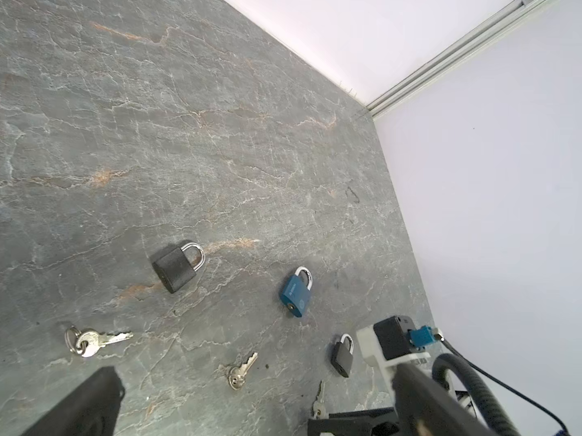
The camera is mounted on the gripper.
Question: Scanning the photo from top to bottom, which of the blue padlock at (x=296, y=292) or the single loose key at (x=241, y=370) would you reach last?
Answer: the single loose key

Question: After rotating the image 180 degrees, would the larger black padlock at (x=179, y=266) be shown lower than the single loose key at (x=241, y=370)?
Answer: yes

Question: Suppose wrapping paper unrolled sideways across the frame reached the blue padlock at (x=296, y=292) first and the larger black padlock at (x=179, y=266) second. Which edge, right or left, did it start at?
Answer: right

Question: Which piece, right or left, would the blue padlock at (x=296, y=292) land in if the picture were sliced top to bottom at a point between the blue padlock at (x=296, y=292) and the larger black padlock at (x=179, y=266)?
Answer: right

